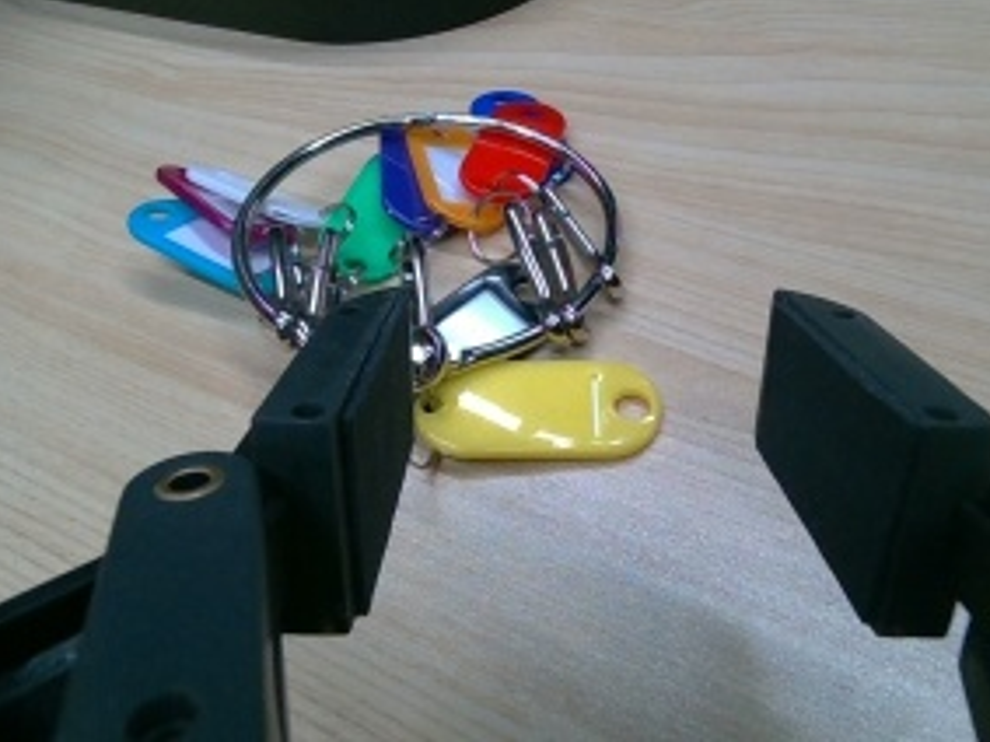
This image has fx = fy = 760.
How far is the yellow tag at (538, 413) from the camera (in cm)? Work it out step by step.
True span ≈ 2.0 cm
Opposite edges: (538, 362), (538, 460)
Span in the image = 460 - 362 = 98 px
Distance from the camera = focal length * true span / span in the image = 760 * 2.0 / 98 = 15.5 cm
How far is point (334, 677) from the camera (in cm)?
12.3
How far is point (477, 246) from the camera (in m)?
0.185
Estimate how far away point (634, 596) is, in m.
0.127
